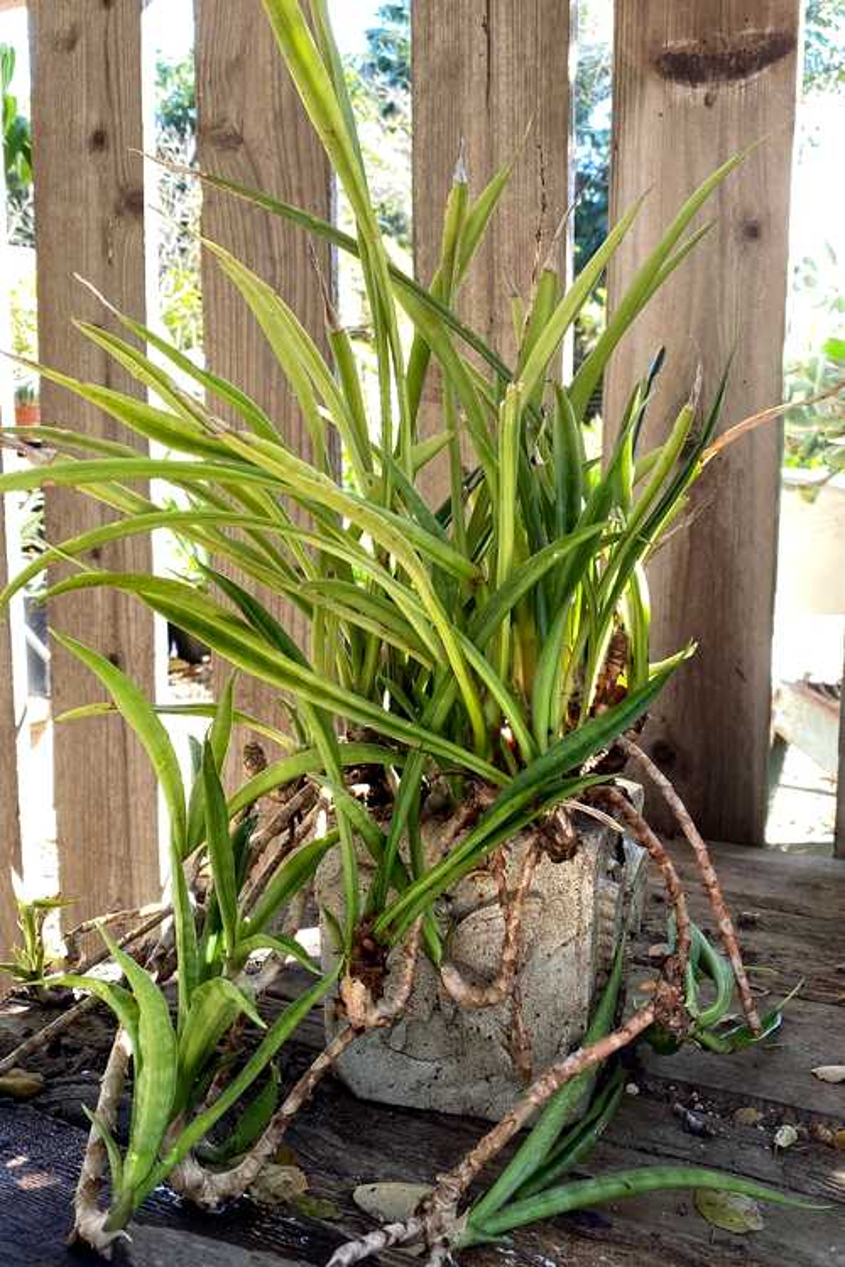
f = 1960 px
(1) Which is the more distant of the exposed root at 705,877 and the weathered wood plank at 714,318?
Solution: The weathered wood plank.
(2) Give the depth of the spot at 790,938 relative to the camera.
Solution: 5.4 feet.
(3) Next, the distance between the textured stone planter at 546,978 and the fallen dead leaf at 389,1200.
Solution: 0.6 feet.
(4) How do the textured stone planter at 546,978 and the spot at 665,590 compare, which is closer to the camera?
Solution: The textured stone planter at 546,978.
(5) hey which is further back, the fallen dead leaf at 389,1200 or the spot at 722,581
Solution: The spot at 722,581.
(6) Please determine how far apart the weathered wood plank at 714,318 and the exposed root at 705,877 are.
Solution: 2.4 feet.
